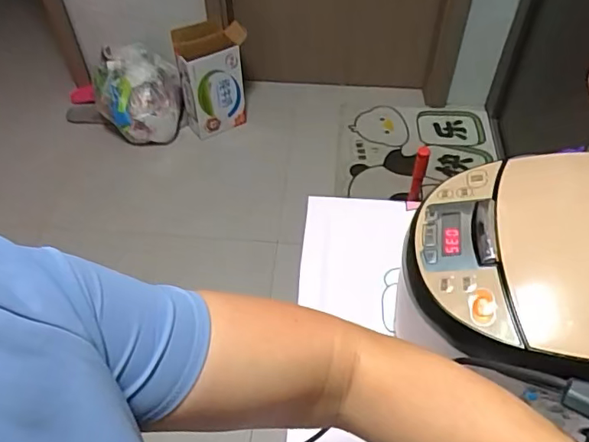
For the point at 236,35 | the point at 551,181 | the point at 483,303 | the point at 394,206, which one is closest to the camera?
the point at 483,303

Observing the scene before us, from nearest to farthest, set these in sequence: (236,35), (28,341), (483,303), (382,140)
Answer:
(28,341) < (483,303) < (236,35) < (382,140)

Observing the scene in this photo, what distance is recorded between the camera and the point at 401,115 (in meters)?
2.080

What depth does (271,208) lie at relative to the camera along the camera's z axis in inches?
76.49

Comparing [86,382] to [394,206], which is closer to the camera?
[86,382]

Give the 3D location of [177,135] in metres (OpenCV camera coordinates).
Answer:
(-0.426, -0.310, 1.926)

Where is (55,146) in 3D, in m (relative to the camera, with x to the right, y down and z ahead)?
(-0.898, -0.280, 1.992)

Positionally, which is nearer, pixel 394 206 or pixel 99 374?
pixel 99 374

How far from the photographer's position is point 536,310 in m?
0.562

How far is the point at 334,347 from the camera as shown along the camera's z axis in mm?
327

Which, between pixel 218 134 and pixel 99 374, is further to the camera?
pixel 218 134

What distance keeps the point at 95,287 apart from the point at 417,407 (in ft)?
0.642

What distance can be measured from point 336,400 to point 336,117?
1.707 metres

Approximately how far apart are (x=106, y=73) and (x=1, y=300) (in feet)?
5.873

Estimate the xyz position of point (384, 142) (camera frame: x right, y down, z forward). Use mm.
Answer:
(337, -294, 1989)

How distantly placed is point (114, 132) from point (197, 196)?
1.309 feet

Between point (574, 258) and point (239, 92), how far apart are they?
152.8 centimetres

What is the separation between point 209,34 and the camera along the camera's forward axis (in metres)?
1.733

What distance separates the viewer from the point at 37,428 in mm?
214

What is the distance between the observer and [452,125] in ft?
6.600

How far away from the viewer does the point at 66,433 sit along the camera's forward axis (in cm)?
22.0

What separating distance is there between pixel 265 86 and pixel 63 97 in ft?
2.499

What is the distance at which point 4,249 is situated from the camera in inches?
9.36
